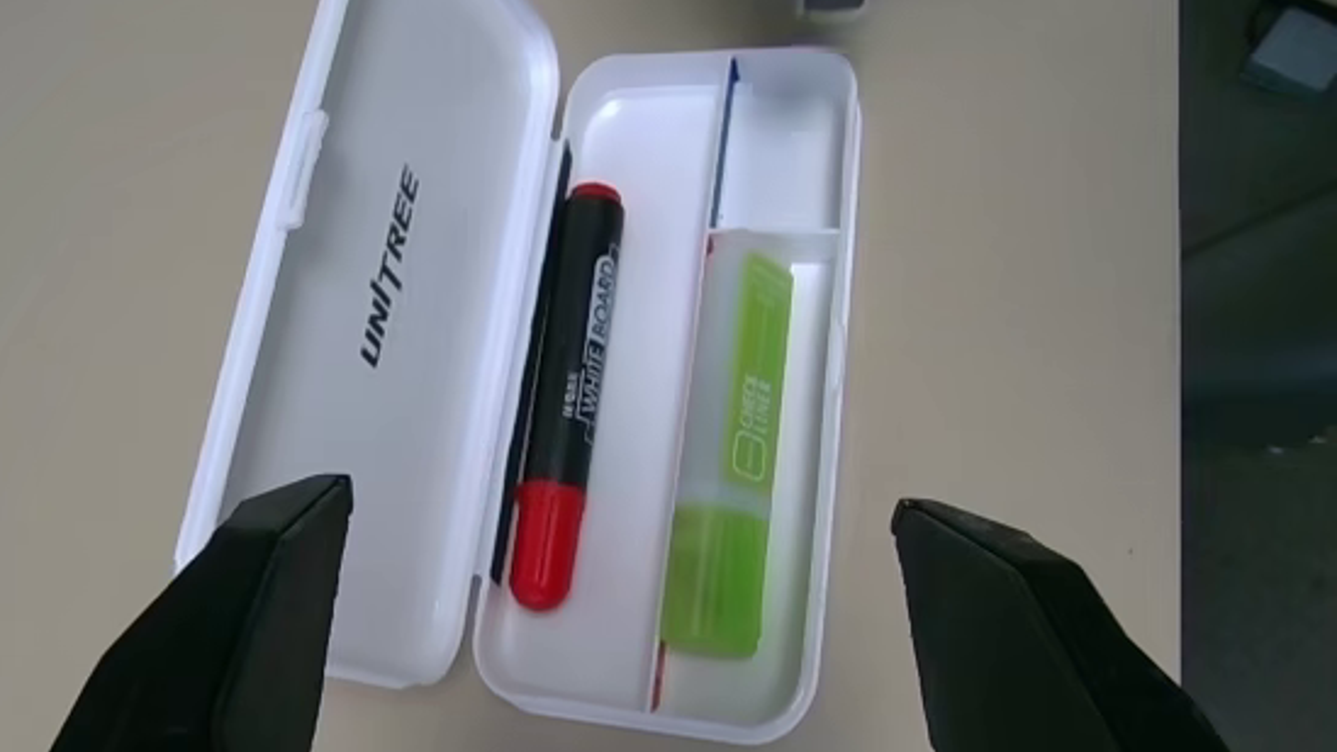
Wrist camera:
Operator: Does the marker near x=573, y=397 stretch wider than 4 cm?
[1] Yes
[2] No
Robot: 2
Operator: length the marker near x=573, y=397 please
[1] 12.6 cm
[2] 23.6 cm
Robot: 1
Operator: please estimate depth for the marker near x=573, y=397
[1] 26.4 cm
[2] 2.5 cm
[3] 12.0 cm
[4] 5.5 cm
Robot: 1
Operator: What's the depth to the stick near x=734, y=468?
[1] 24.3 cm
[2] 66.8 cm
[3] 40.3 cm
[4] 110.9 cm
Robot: 1
